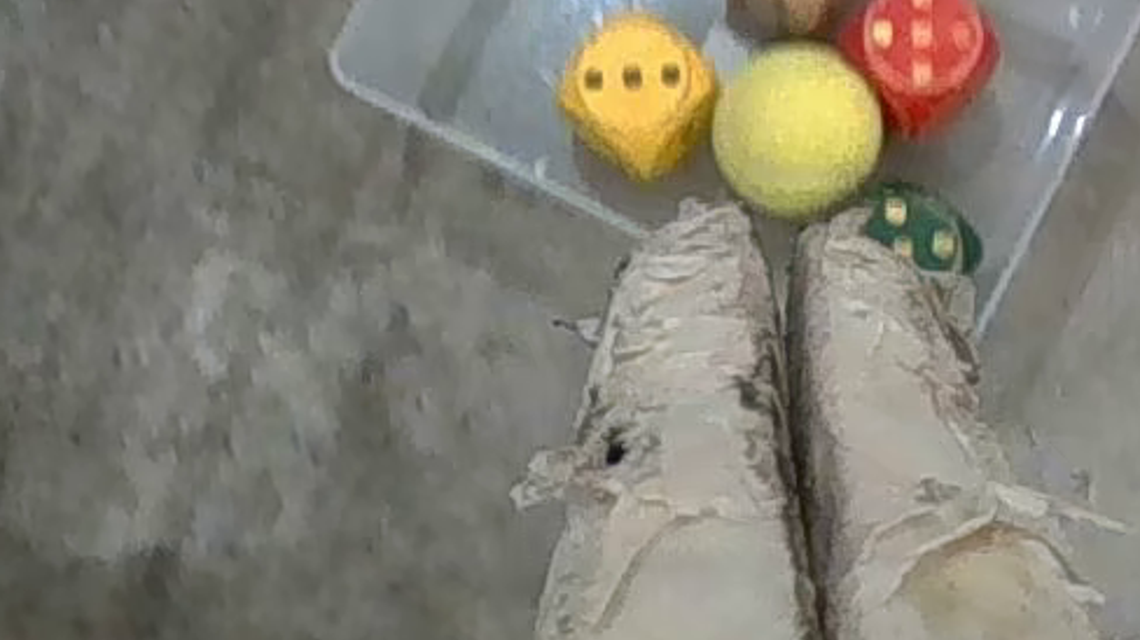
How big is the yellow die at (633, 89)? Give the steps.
True span: about 5.6 cm
Endpoints: (580, 52), (699, 135)
Apparent span = sqrt((699 - 580)^2 + (135 - 52)^2) = 145 px
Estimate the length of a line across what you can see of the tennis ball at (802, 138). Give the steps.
True span: about 6.1 cm
Endpoints: (740, 76), (854, 190)
Apparent span = sqrt((854 - 740)^2 + (190 - 76)^2) = 161 px
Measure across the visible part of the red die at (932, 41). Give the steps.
True span: about 5.0 cm
Endpoints: (872, 82), (980, 10)
Apparent span = sqrt((980 - 872)^2 + (82 - 10)^2) = 130 px
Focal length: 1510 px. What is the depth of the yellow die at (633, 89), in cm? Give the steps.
Depth = focal length * true span / apparent span = 1510 * 5.6 / 145 = 58.3 cm
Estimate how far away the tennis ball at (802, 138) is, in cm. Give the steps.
Depth = focal length * true span / apparent span = 1510 * 6.1 / 161 = 57.2 cm
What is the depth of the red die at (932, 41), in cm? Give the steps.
Depth = focal length * true span / apparent span = 1510 * 5.0 / 130 = 58.1 cm
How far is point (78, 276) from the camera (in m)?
0.64
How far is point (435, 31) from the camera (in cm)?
64.2
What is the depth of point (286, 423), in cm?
62.5
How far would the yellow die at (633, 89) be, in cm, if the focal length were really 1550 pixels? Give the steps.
Depth = focal length * true span / apparent span = 1550 * 5.6 / 145 = 59.9 cm
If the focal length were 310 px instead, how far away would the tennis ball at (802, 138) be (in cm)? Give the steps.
Depth = focal length * true span / apparent span = 310 * 6.1 / 161 = 11.7 cm
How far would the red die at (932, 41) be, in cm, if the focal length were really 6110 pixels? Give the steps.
Depth = focal length * true span / apparent span = 6110 * 5.0 / 130 = 235.0 cm
